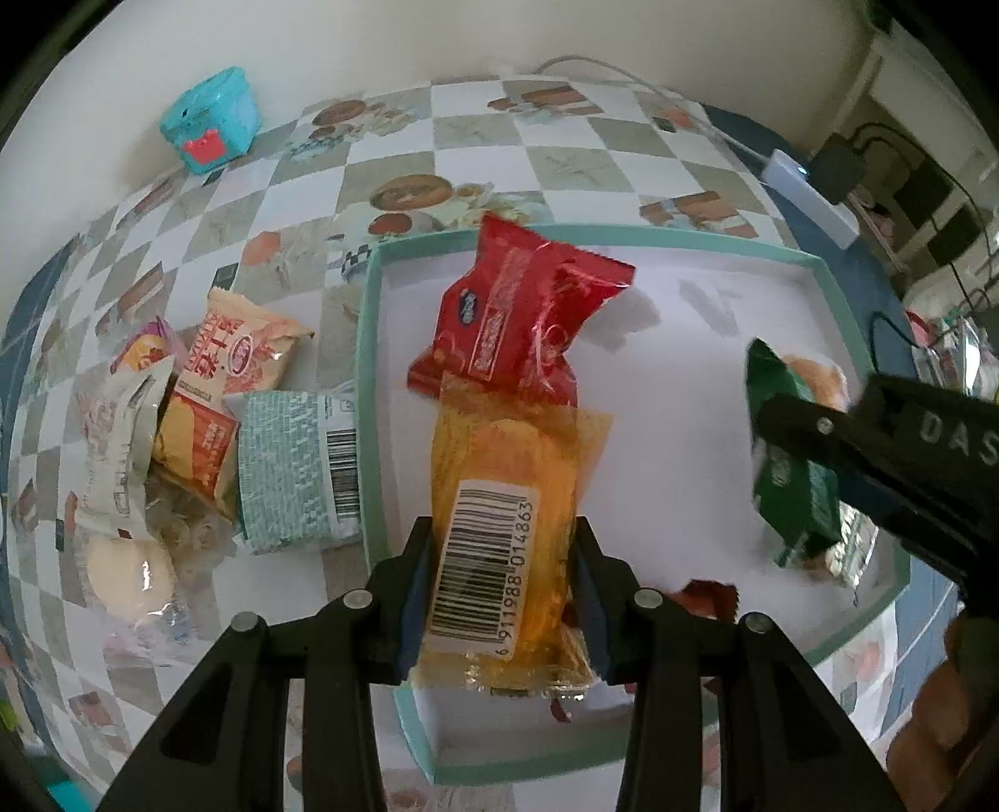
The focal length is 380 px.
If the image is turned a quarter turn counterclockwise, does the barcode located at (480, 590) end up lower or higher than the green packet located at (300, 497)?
higher
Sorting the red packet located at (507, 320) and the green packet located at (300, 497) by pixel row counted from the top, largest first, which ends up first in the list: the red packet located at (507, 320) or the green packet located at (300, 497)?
the green packet
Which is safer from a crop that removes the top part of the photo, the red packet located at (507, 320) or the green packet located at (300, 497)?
the green packet
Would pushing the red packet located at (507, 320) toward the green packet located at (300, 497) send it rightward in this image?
no
